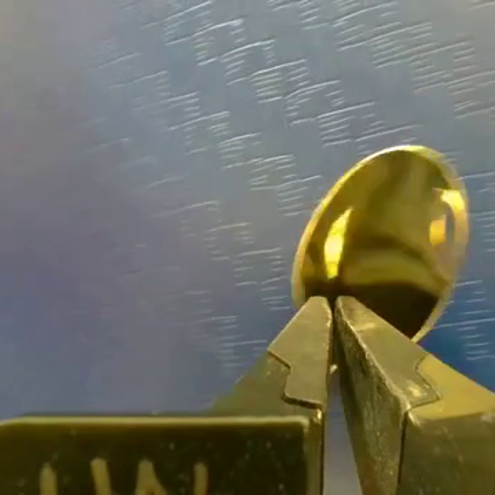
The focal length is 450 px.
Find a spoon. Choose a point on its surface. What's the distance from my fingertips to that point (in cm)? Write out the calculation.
Where the fingertips would meet: pixel (342, 323), depth: about 10.9 cm
Spoon: pixel (384, 242), depth: about 12.2 cm
Ahead = object depth - fingertip depth = 12.2 - 10.9 = 1.3 cm
Right of the fingertips: about 1.3 cm
Down from the fingertips: about -2.0 cm
Straight-line distance = sqrt(ahead^2 + right^2 + down^2) = sqrt(1.3^2 + 1.3^2 + (-2.0)^2) = 2.7 cm
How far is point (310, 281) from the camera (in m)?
0.12
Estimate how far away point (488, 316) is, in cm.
11.0
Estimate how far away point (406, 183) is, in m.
0.12
